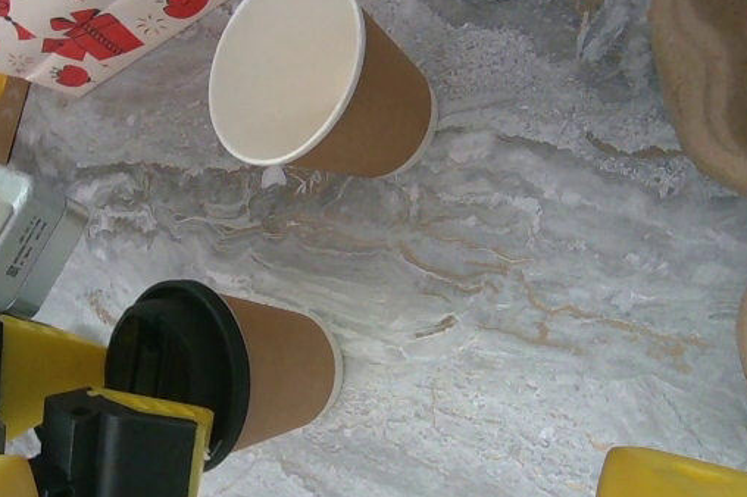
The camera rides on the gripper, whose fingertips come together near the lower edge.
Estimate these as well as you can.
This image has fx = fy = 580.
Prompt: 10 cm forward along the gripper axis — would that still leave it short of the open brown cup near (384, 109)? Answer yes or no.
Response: yes

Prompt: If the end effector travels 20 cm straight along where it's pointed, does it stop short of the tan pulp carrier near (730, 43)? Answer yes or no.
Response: no

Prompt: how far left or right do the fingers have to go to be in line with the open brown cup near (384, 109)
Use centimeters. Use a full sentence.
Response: To be in line with the open brown cup near (384, 109), the fingertips should slide 3.1 cm right.

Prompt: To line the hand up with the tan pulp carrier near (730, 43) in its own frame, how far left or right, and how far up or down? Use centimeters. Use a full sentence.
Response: It's 13.7 cm right and 5.8 cm up in the gripper's frame.

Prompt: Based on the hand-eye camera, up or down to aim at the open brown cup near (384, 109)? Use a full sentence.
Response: To point right at the open brown cup near (384, 109), the image-frame shift for the gripper is up.

